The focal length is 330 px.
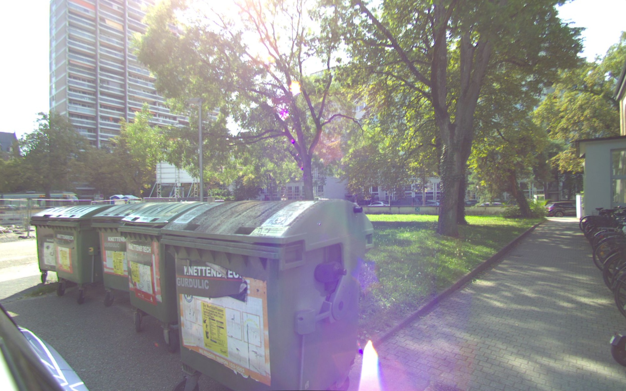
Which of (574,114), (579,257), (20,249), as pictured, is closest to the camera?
(579,257)

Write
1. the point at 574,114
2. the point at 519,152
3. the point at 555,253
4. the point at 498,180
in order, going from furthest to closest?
the point at 574,114, the point at 498,180, the point at 519,152, the point at 555,253

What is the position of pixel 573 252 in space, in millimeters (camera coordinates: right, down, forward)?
(6943, 1488, 8531)

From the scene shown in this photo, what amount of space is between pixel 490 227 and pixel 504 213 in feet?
34.9

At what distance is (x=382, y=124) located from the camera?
16597 mm

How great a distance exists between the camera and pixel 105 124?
246ft

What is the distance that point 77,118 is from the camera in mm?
73717

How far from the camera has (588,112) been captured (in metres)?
26.5

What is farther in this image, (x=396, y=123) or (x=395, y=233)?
(x=396, y=123)

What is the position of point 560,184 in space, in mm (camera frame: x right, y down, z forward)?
(33679, -1235, 43426)

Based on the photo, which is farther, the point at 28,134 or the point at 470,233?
the point at 28,134

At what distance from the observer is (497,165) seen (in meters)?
21.8

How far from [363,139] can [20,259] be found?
1953 cm

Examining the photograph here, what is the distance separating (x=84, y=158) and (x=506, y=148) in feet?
155

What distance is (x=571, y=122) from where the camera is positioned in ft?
91.4

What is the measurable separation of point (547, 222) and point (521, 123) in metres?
5.54

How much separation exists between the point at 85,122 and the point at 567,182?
306 ft

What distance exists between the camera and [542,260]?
24.6ft

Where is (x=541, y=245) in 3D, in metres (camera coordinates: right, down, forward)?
(7.07, 1.51, 9.86)

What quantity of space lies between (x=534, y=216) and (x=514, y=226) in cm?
874

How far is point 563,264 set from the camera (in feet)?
23.3

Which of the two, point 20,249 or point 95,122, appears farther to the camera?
point 95,122

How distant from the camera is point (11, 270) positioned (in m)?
7.76
